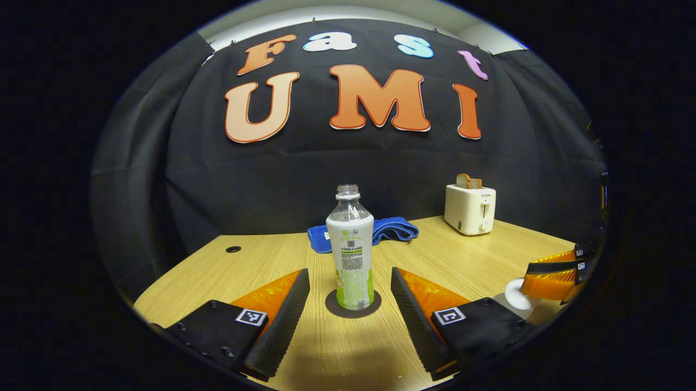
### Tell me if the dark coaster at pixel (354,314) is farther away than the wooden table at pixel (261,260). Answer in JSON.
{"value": false}

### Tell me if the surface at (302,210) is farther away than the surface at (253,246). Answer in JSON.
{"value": true}

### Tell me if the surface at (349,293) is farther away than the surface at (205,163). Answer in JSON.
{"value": false}

